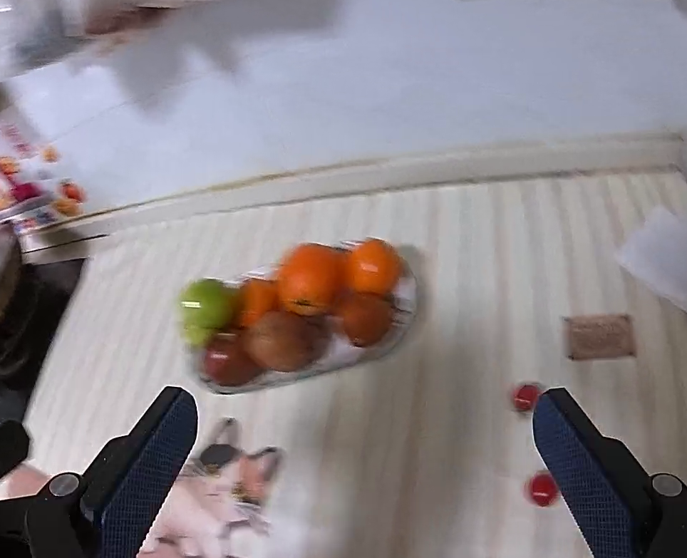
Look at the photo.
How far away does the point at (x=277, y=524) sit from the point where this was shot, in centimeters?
38.0

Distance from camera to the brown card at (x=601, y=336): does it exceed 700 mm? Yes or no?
no

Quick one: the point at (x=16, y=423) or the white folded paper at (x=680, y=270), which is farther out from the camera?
white folded paper at (x=680, y=270)

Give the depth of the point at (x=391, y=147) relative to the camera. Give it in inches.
21.6

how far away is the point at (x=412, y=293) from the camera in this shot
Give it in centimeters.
45.5

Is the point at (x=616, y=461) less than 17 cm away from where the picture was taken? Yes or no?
yes

